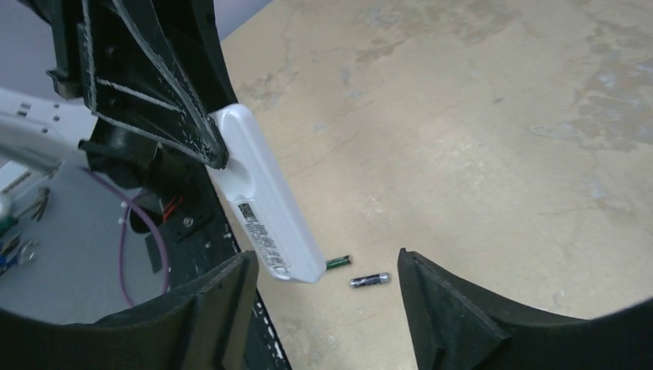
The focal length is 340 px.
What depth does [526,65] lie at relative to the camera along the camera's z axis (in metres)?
0.40

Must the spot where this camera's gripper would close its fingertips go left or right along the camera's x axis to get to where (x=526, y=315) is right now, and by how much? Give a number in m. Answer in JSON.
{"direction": "right", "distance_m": 0.041}

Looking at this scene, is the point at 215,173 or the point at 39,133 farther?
the point at 39,133

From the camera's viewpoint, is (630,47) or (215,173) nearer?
(215,173)

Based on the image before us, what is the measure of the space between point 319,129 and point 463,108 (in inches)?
7.59

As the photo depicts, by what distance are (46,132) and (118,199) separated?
0.710 feet

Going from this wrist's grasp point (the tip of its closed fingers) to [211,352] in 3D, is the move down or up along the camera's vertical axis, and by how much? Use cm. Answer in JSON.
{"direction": "down", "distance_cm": 1.7}

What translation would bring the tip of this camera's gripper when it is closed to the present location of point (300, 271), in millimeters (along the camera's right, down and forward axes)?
(-20, 29, 76)

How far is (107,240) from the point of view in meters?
0.54

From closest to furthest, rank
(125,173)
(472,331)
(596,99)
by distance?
(472,331), (596,99), (125,173)

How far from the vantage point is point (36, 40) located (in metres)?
0.55

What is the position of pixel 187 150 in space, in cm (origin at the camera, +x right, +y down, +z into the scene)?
(-8.4, -2.3, 19.4)

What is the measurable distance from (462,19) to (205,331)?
0.52 m

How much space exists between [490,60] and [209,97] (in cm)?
36.7

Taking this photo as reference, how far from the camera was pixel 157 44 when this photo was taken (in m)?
0.17

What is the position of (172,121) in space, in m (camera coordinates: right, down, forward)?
(-0.091, -0.039, 0.189)

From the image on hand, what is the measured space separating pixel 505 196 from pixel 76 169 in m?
0.75

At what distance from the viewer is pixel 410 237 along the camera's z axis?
36.9 cm

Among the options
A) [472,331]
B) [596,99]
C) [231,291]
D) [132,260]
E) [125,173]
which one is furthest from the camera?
[132,260]

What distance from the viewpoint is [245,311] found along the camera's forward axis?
121mm

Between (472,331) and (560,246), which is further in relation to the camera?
(560,246)

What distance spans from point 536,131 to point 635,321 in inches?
15.24

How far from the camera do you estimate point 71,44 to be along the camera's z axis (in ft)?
0.57

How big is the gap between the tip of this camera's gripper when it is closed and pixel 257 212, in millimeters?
76

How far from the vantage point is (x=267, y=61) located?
0.58 meters

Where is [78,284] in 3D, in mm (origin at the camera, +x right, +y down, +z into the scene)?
(-402, 150, 523)

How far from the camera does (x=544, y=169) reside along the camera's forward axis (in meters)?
0.35
